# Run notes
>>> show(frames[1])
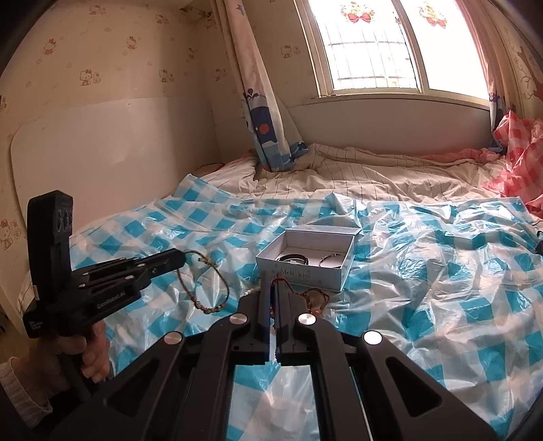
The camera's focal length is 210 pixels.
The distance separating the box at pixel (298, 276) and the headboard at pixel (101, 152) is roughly 0.974 metres.
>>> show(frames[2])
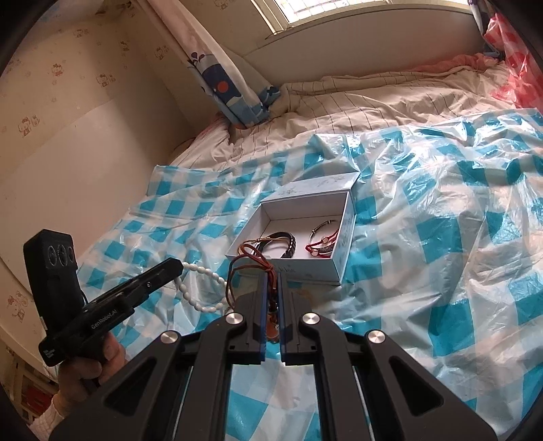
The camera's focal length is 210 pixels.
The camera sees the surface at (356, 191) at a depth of 0.357 metres.
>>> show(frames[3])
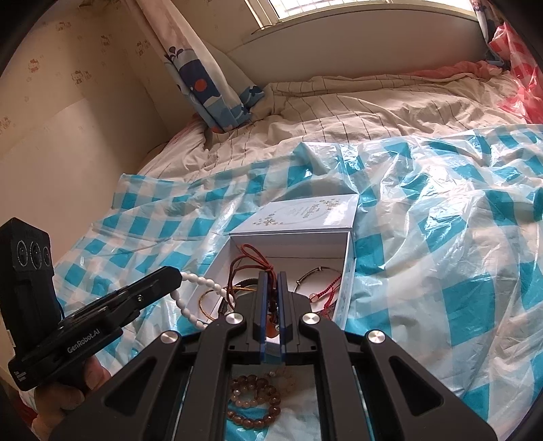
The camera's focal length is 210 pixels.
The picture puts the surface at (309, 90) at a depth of 0.720 metres.
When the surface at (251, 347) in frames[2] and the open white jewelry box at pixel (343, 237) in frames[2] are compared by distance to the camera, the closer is the surface at (251, 347) in frames[2].
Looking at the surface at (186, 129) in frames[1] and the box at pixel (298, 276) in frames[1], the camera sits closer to the box at pixel (298, 276) in frames[1].
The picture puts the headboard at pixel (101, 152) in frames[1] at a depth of 0.666 metres.
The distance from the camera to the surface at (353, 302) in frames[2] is 0.222 metres.
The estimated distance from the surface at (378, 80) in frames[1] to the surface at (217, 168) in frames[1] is 1.205 metres.
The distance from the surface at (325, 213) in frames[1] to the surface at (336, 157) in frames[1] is 0.568 metres.
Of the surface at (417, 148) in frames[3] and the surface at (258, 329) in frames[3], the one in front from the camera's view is the surface at (258, 329) in frames[3].
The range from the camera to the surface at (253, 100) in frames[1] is 0.970 metres.
